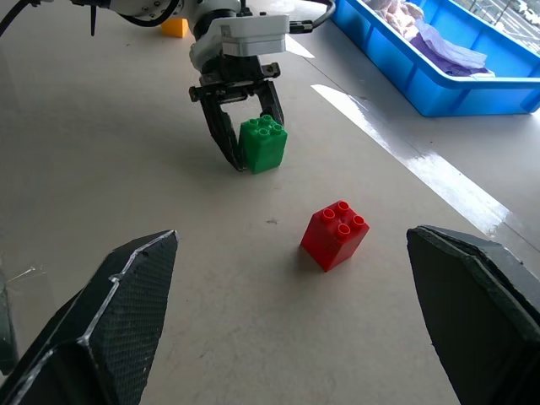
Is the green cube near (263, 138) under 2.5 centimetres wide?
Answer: no
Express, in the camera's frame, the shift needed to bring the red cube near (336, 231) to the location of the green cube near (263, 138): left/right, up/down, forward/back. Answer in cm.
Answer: left 4.7 centimetres, then up 7.0 centimetres, then forward 5.0 centimetres
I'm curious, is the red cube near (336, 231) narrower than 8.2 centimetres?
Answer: yes
